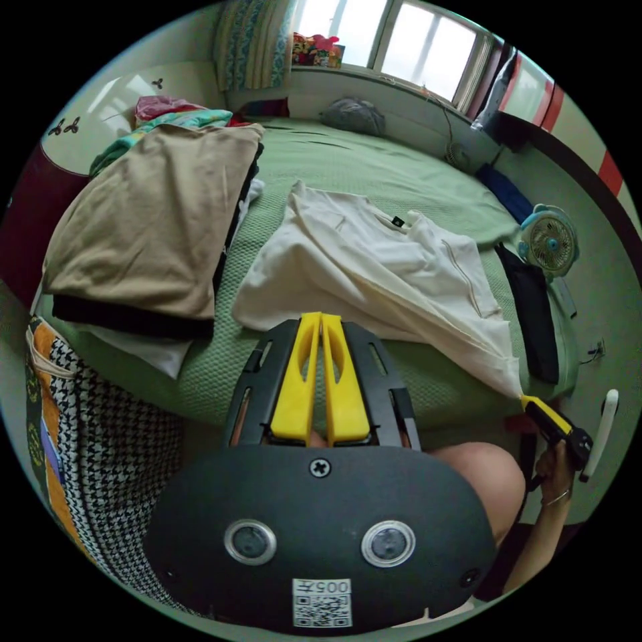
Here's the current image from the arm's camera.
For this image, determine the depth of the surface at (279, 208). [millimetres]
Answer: 280 millimetres
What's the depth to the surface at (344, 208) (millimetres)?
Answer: 307 millimetres
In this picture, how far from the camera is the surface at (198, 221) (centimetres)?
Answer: 16.5 centimetres
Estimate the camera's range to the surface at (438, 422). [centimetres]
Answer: 21.7 centimetres
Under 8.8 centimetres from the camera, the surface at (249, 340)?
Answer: no
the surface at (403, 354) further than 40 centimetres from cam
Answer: no
